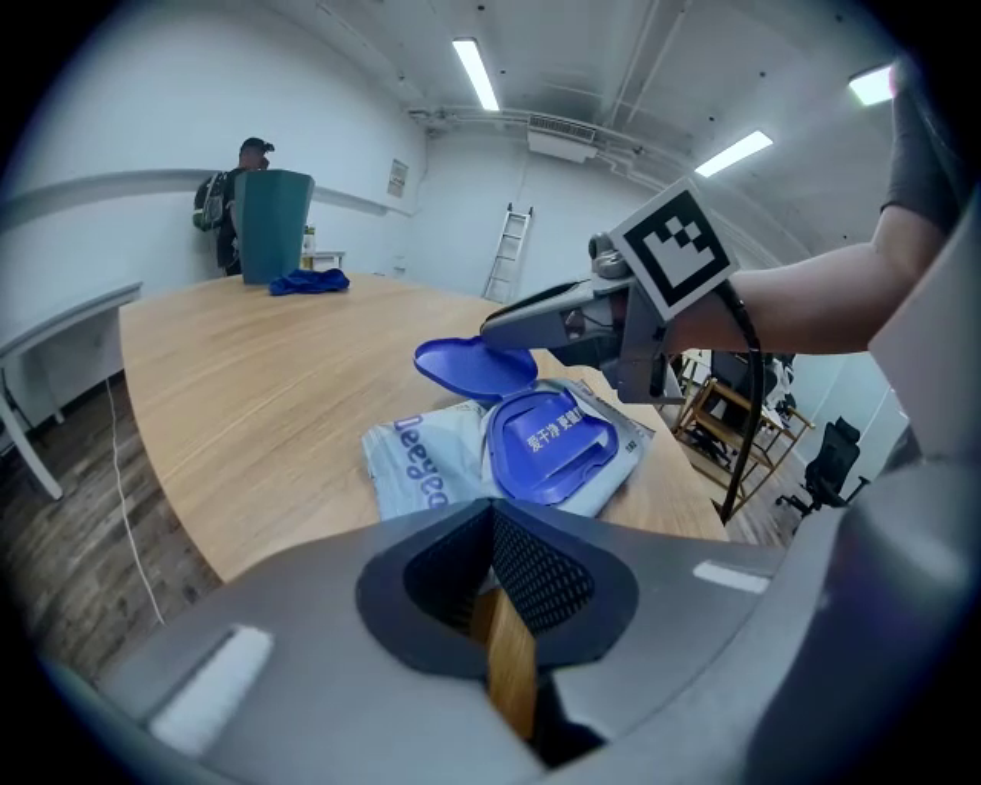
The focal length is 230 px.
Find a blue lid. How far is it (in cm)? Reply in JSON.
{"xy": [471, 368], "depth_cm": 18.0}
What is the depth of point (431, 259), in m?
3.815
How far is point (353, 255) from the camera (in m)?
2.805
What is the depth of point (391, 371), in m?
0.218
